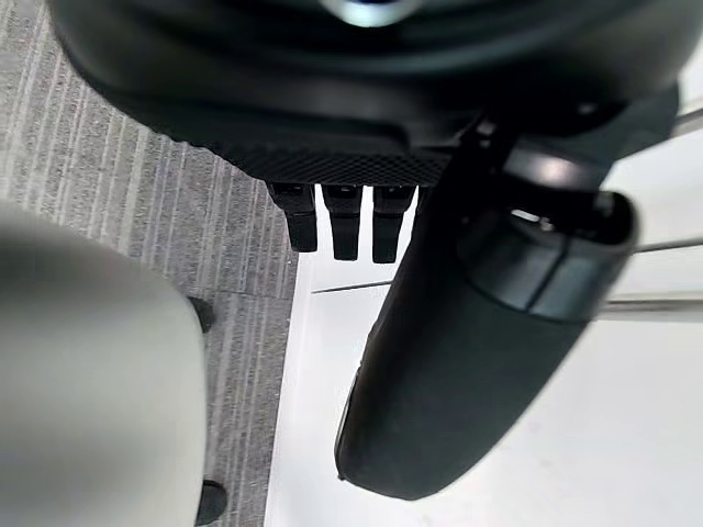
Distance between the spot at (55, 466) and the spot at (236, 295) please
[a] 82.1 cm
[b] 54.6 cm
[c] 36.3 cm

b

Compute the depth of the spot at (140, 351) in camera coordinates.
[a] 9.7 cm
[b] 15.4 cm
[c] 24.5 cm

a

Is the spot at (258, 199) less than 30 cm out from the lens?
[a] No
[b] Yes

a

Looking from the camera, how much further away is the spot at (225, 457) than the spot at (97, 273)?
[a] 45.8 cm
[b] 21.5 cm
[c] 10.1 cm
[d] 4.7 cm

a

